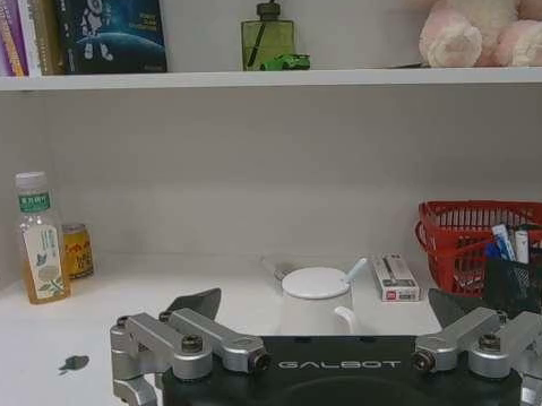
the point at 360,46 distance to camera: 30.1in
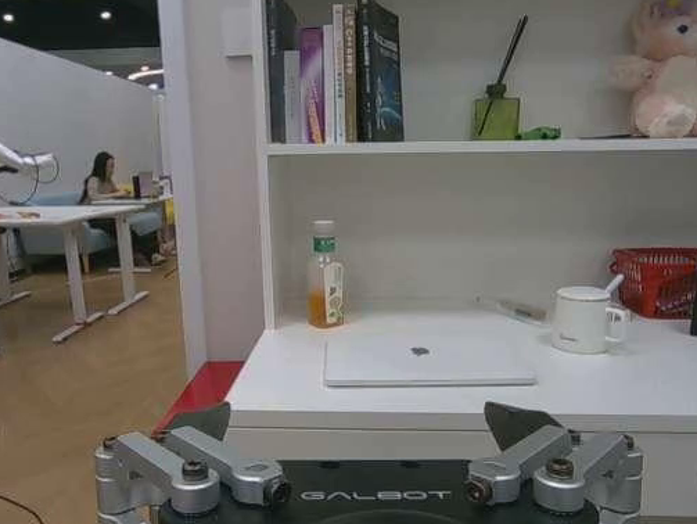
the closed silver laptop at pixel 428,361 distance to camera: 33.6in
